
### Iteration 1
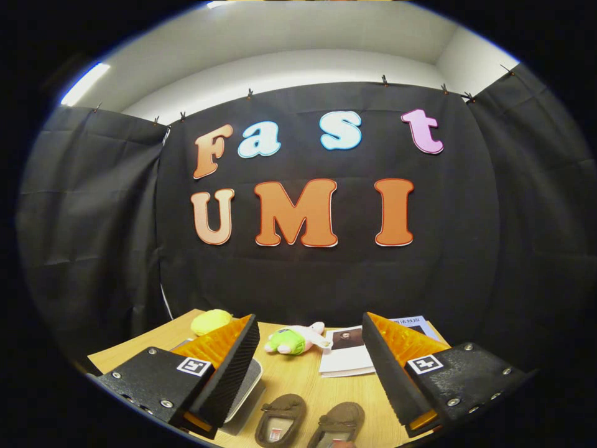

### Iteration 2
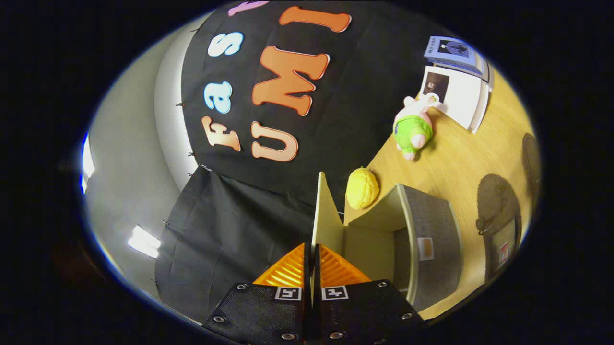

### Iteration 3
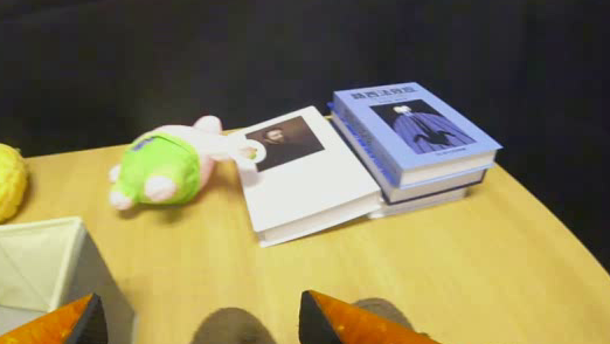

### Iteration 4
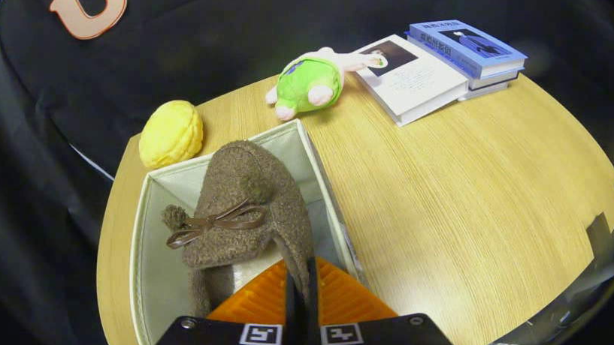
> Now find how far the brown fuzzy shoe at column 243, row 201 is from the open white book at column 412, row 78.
41.0 cm
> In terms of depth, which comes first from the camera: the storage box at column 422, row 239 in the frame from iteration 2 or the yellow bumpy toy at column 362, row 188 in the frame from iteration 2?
the storage box
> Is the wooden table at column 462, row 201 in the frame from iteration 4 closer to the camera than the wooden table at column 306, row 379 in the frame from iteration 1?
yes
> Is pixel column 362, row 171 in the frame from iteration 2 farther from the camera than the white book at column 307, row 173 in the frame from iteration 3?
yes
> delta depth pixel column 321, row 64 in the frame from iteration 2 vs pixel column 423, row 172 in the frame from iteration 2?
9.7 cm
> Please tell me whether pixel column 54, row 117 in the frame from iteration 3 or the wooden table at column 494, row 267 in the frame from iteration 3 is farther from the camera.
pixel column 54, row 117 in the frame from iteration 3
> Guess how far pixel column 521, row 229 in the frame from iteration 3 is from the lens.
45.0 cm
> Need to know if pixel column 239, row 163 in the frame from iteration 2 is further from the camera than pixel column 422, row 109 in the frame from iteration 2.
yes
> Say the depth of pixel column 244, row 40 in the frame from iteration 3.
67.9 cm
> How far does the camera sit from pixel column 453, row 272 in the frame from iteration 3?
40.0 cm
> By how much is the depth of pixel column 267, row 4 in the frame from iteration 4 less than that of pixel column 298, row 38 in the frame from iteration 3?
22.5 cm
